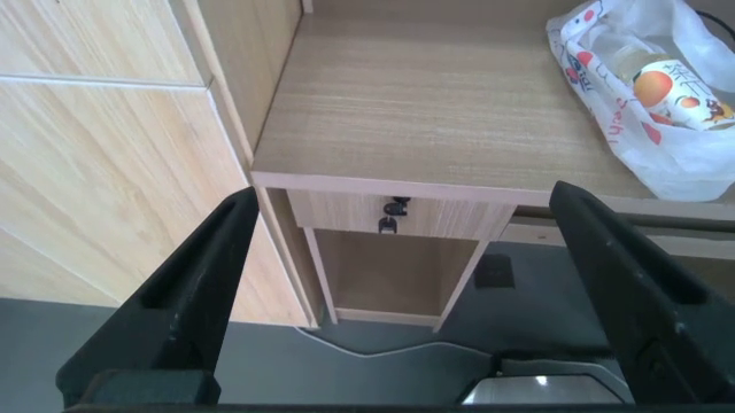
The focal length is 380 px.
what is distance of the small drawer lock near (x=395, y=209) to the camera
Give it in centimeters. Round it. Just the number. 45
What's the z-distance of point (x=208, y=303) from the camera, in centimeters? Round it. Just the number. 9
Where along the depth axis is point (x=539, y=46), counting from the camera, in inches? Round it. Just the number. 22
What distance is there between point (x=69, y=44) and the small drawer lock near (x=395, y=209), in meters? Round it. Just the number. 0.34
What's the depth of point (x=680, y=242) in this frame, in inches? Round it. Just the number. 20
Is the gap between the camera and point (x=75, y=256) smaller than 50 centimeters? No.
